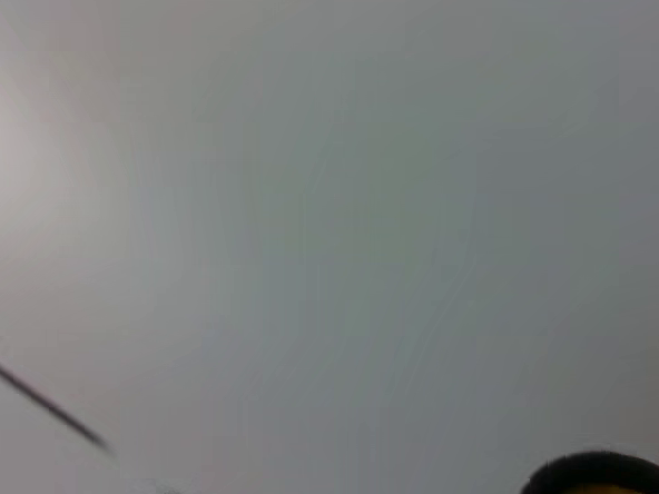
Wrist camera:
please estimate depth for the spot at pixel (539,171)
0.348 m.
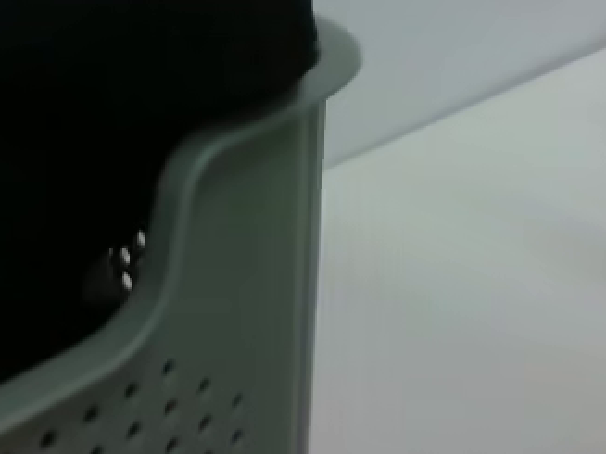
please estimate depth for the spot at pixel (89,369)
0.210 m.
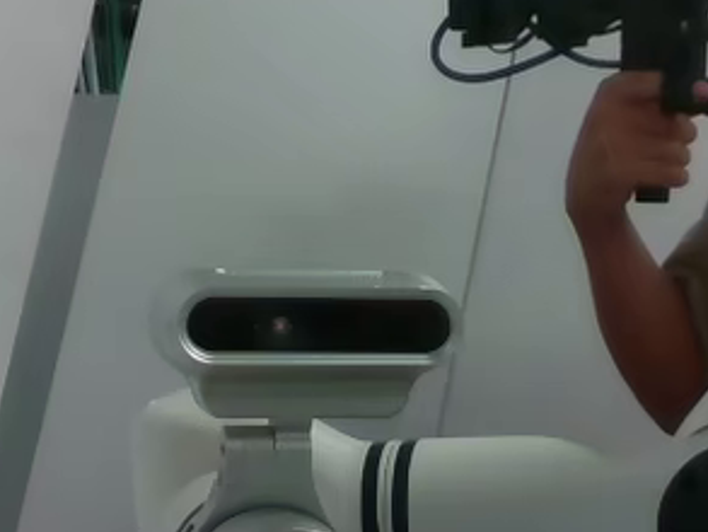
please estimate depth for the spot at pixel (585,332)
1.530 m.
